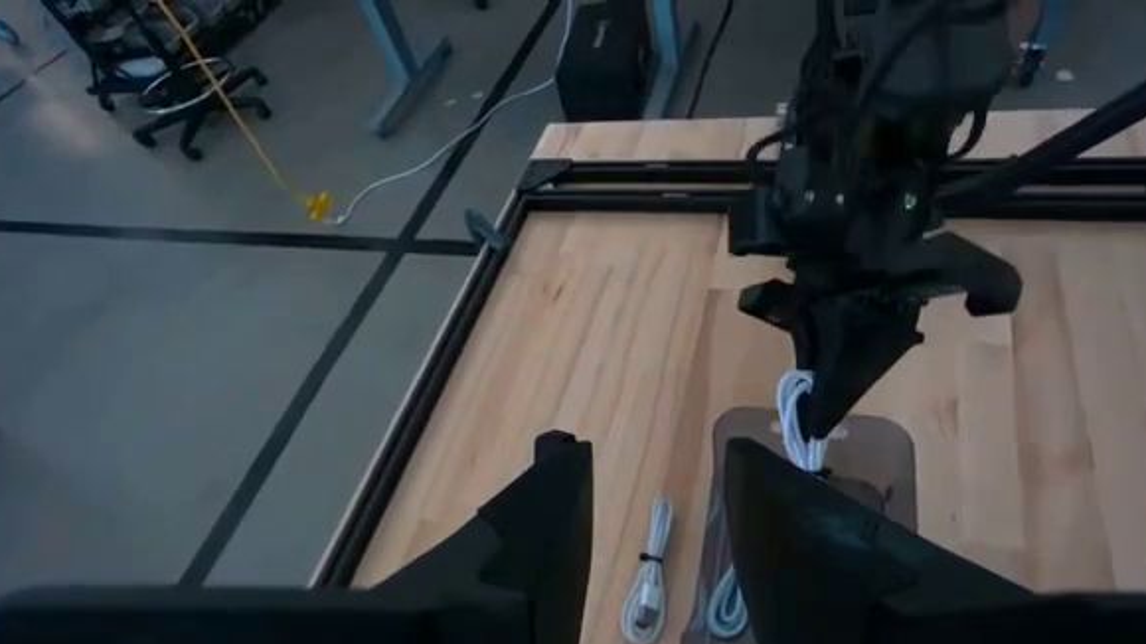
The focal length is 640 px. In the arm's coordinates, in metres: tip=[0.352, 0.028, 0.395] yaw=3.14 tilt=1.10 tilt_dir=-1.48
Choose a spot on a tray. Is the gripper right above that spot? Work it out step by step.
Tray: pixel (860, 439)
Going straight down, the gripper lands: below the image
Error right in the image ≈ 0.113 m
Error up in the image ≈ 0.216 m
Image right, in the arm's axes = (cos(yaw), sin(yaw)) = (cos(3.14), sin(3.14)) = (-1.000, 0.002)
Image up, in the arm's axes = (-sin(yaw), cos(yaw)) = (-0.002, -1.000)
Move = error right · image right + error up · image up = 0.113 · (-1.000, 0.002) + 0.216 · (-0.002, -1.000) = (-0.113, -0.216) m
Target = tip + move = (0.352, 0.028) + (-0.113, -0.216) = (0.239, -0.188) m
Length of the move = √((-0.113)² + (-0.216)²) = 0.244 m
Lined up (within 0.02 m)? 0.244 ≥ 0.02, so no
